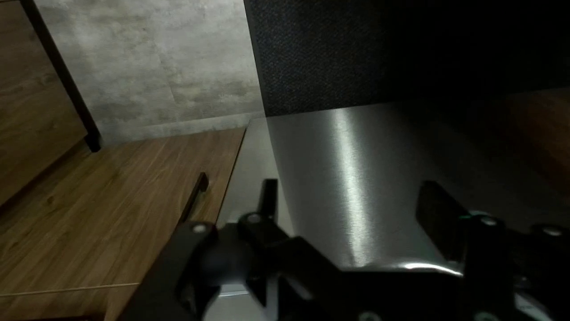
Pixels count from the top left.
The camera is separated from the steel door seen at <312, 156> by 74.0 cm.
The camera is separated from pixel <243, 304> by 42.8 cm.
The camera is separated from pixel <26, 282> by 56.0 cm.
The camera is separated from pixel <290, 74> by 95.7 cm.
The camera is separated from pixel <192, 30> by 88.9 cm.
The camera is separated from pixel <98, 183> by 81.8 cm.
